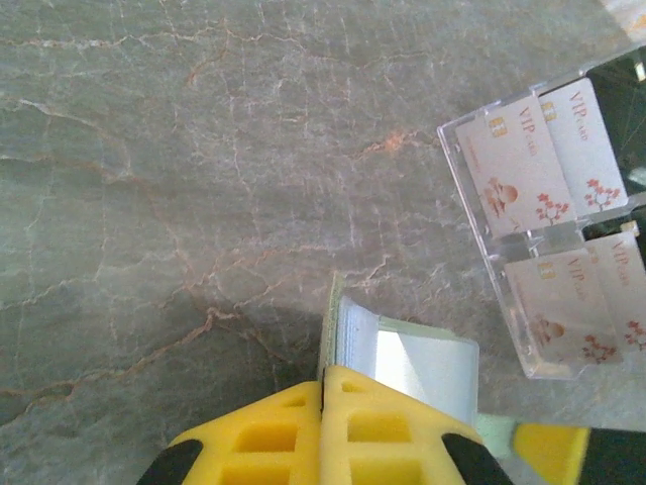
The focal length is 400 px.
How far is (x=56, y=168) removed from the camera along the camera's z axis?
0.467 feet

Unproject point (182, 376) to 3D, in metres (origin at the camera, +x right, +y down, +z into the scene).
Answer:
(-0.054, 0.053, 0.157)

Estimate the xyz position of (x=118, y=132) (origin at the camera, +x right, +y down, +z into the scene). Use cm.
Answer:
(-7.9, -4.4, 15.6)

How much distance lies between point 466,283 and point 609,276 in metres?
0.10

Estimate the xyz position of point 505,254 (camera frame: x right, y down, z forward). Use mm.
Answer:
(137, 8, 290)

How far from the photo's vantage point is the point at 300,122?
0.682ft

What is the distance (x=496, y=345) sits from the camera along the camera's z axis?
278mm

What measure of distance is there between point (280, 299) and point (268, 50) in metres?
0.13

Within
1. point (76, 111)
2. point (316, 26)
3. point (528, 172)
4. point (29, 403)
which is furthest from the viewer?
point (528, 172)

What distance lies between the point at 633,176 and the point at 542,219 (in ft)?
0.20

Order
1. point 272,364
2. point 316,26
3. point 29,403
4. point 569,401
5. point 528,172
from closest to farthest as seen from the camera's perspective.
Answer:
1. point 29,403
2. point 272,364
3. point 316,26
4. point 528,172
5. point 569,401

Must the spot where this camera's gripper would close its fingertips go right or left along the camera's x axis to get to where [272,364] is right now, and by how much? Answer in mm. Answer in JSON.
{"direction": "left", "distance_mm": 22}

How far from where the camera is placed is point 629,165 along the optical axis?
0.831 ft

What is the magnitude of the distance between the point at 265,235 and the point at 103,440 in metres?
0.10

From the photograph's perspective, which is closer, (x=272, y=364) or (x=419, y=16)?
(x=272, y=364)

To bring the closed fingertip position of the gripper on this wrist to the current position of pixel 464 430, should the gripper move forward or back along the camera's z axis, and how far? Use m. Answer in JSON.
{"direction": "back", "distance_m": 0.030}

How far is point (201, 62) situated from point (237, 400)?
0.15 meters

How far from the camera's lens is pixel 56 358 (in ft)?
0.44

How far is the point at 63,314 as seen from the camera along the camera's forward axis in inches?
5.40

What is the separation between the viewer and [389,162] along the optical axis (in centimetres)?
24.3

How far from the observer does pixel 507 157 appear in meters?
0.27

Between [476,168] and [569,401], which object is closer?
[476,168]

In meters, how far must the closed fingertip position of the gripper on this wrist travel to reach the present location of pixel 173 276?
0.09

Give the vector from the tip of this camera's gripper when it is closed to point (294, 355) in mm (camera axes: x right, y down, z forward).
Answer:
(-12, 18, 93)

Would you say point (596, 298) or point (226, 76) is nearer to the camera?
point (226, 76)

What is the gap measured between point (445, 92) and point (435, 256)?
0.406 feet

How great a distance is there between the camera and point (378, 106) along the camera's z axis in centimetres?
24.4
